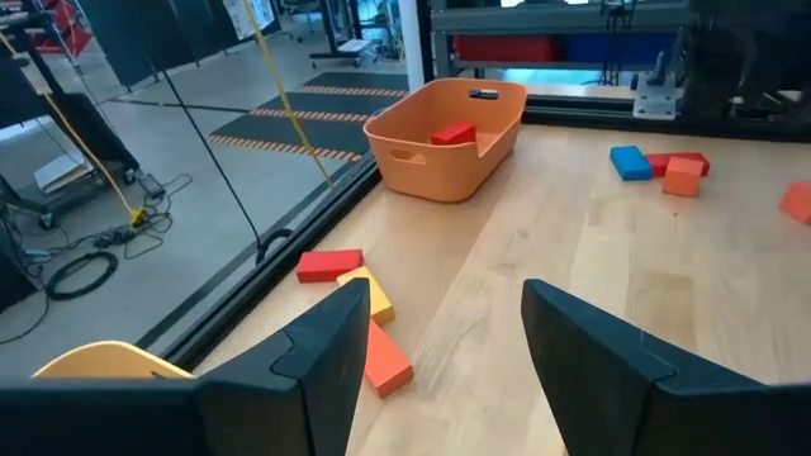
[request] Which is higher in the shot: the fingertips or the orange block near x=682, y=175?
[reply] the orange block near x=682, y=175
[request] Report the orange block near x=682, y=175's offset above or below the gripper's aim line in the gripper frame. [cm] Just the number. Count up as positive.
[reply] -3.3
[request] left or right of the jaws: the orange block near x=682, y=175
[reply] right
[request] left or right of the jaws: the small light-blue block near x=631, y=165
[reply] right
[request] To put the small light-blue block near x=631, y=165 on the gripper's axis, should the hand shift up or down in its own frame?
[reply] down
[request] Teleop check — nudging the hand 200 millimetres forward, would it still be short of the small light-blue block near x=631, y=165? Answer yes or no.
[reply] yes
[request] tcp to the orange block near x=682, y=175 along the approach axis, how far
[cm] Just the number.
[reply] 31.7
